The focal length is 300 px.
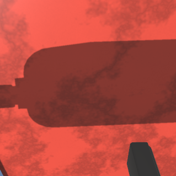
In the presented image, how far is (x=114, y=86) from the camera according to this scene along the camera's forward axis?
17.4 centimetres

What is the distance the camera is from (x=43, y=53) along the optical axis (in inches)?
6.12

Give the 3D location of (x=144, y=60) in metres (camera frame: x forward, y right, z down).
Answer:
(0.165, 0.031, -0.015)

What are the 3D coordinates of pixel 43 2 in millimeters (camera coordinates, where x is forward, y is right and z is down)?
(140, -21, -41)

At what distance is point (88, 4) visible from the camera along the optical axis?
14.3 centimetres

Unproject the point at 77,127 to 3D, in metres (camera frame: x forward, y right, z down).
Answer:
(0.189, -0.007, 0.025)

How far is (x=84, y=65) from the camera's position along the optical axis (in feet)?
0.535

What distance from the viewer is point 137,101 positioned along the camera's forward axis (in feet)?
0.598

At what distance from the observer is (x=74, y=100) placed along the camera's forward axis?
0.176 metres

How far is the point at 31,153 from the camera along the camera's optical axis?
19.9 centimetres

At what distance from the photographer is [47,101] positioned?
0.573 ft

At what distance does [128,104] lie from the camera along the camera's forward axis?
18.3cm
